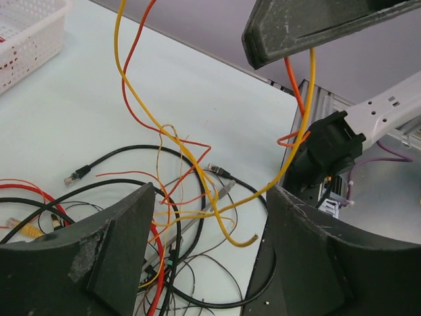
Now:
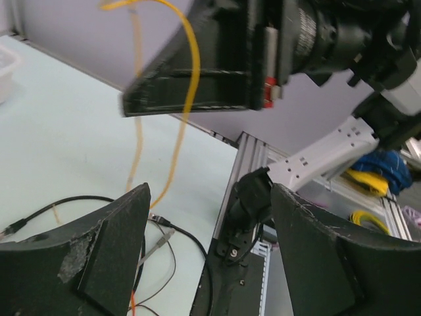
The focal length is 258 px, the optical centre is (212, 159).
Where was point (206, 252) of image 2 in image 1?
[269, 206]
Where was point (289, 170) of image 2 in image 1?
[374, 113]
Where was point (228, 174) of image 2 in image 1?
[289, 125]
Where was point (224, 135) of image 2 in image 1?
[283, 85]
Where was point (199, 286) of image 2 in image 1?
[263, 240]
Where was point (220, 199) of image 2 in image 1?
[281, 151]
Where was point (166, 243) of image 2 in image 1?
[226, 195]
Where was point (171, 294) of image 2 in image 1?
[234, 246]
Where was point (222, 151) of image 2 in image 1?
[281, 102]
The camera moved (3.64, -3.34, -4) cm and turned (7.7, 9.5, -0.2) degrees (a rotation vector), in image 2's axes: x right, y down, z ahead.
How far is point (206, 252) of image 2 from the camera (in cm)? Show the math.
Match in image 1: (269, 206)
Lens distortion: small
With the camera's turn undone = (269, 206) rotated by (-7.7, -9.5, 0.2) degrees = (226, 242)
Parallax in x = 226 − 206 = 20 px
Pixels from centre = 226 − 212 = 14 px
Depth = (focal length × move right − pixels from centre × move ahead) ÷ parallax = (258 × 3.64 − 14 × (-4)) ÷ 20 = (939.12 − (-56)) ÷ 20 = 995.12 ÷ 20 = 49.8 cm
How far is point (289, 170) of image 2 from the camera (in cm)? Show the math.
Match in image 1: (374, 113)
Lens distortion: small
With the camera's turn undone = (374, 113) rotated by (-7.7, -9.5, 0.2) degrees = (318, 151)
Parallax in x = 318 − 289 = 29 px
Pixels from centre = 318 − 212 = 106 px
Depth = (focal length × move right − pixels from centre × move ahead) ÷ parallax = (258 × 3.64 − 106 × (-4)) ÷ 29 = (939.12 − (-424)) ÷ 29 = 1363.12 ÷ 29 = 47.0 cm
